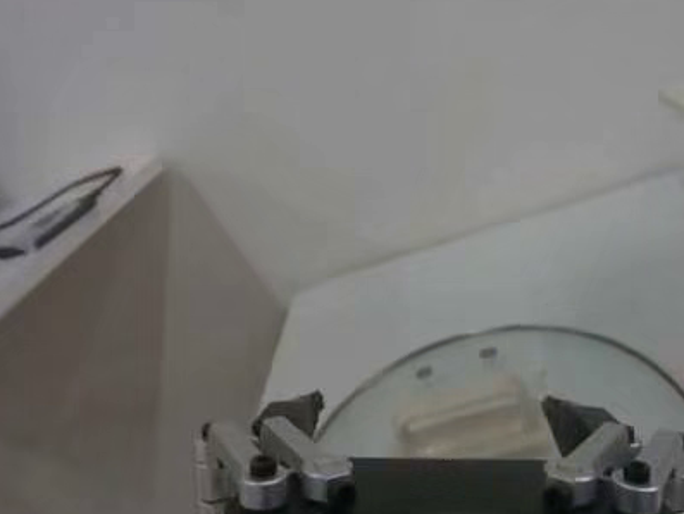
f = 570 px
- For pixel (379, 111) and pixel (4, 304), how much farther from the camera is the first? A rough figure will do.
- ~198 millimeters
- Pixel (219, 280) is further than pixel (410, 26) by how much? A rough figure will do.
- ~169 millimeters
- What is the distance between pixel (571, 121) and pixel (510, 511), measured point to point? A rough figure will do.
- ~529 millimeters
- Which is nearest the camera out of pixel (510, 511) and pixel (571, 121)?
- Pixel (510, 511)
